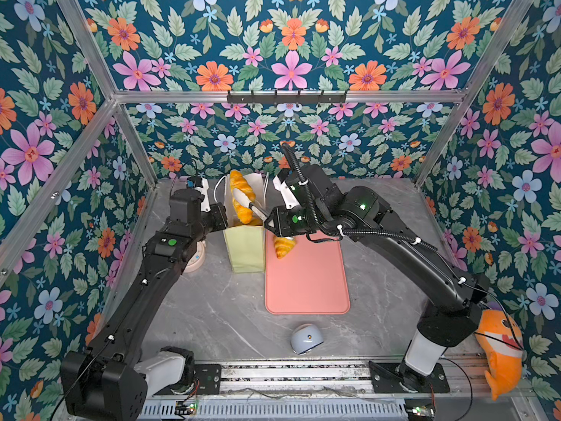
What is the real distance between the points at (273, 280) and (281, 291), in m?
0.042
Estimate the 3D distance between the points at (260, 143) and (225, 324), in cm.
68.5
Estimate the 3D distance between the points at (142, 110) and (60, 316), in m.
0.698
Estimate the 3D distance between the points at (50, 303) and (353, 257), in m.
0.916
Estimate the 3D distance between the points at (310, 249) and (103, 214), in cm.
72.6
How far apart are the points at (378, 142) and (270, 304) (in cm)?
75.7
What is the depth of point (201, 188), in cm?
69.7
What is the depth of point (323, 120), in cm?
104.7
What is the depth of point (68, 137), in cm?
78.1
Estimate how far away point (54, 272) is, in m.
0.738
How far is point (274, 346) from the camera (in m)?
0.817
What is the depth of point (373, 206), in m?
0.454
